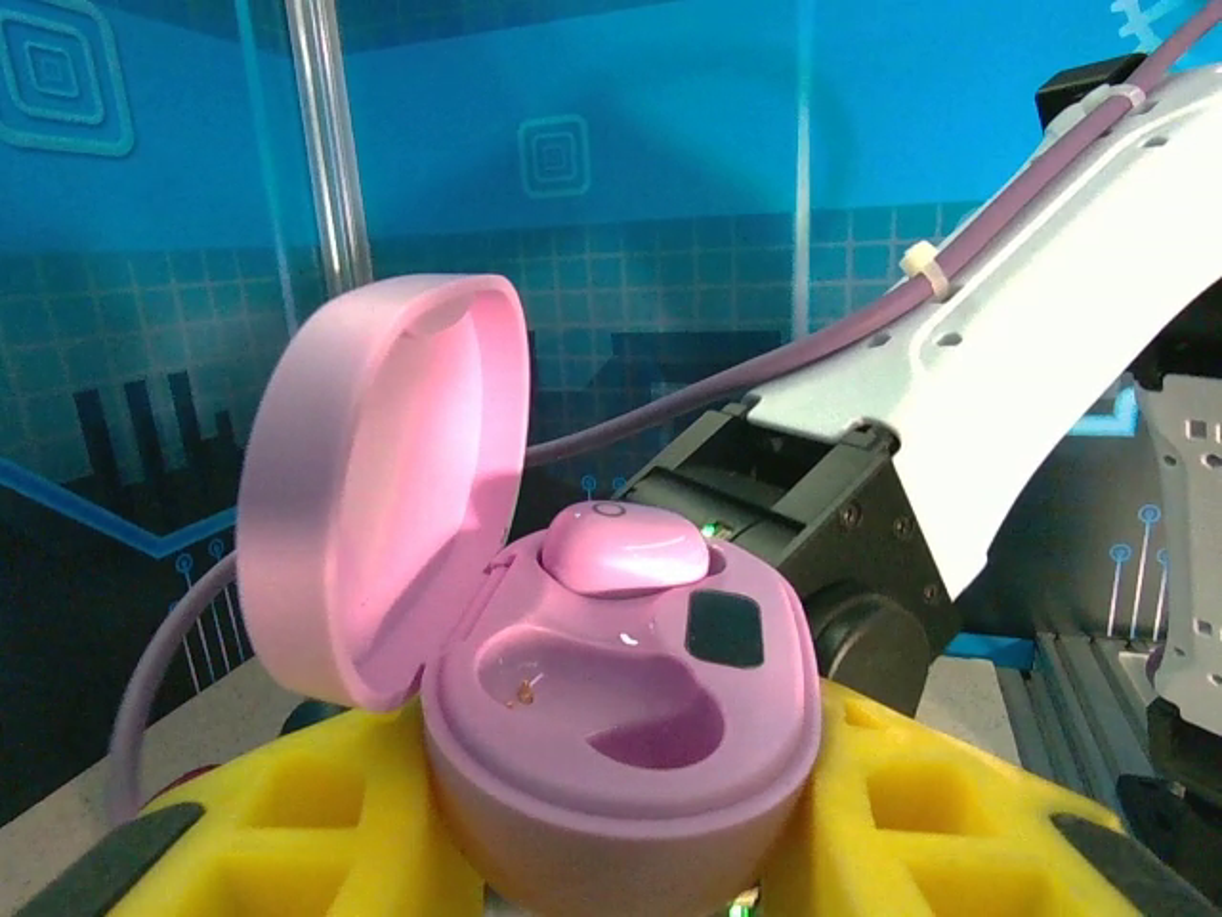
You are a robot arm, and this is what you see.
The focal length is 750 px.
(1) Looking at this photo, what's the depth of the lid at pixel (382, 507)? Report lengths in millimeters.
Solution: 81 mm.
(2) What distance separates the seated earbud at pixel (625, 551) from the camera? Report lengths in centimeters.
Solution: 8.8 cm.
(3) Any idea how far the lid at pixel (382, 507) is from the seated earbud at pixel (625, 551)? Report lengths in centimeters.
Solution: 2.8 cm.
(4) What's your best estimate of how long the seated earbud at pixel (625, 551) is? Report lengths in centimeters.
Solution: 2.0 cm.
